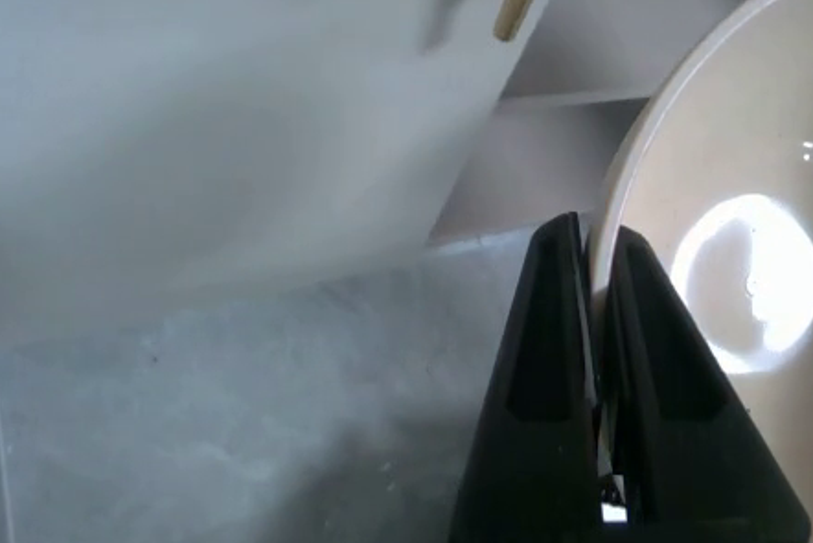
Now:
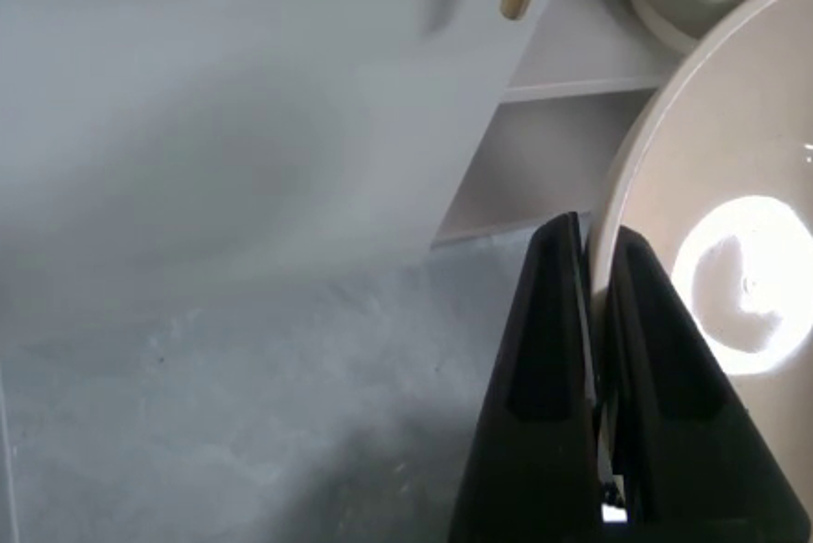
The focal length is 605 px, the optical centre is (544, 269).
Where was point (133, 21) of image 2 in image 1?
[144, 41]
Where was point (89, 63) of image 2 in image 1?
[100, 79]
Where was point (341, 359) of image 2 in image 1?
[333, 359]
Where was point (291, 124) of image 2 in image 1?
[290, 134]
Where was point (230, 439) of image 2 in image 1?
[223, 437]
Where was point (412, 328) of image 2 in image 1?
[404, 329]
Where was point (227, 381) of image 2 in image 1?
[220, 381]
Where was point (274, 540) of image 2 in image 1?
[267, 537]
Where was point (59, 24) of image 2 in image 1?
[75, 44]
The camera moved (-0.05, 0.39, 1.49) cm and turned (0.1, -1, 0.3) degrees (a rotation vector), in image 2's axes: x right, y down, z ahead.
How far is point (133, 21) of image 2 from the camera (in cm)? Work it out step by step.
Match in image 1: (144, 41)
Lens distortion: small
Without the rotation = (144, 41) rotated by (-0.1, 1, -0.3) degrees = (158, 47)
Disparity in y = 47 - 21 = 26 px
Pixels from centre = 47 - 269 = -222 px
Depth = (focal length * move down - pixels from centre * move ahead) / disparity = (605 * 0.39 - (-222) * 1.49) / 26 = (235.95 - (-330.78)) / 26 = 566.73 / 26 = 21.8 cm
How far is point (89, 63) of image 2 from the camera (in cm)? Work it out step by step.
Match in image 1: (100, 79)
Lens distortion: small
Without the rotation = (100, 79) rotated by (-0.1, 1, -0.3) degrees = (115, 85)
Disparity in x = 115 - 89 = 26 px
Pixels from centre = 115 - 544 = -429 px
Depth = (focal length * move right - pixels from centre * move ahead) / disparity = (605 * (-0.05) - (-429) * 1.49) / 26 = (-30.25 - (-639.21)) / 26 = 608.96 / 26 = 23.4 cm
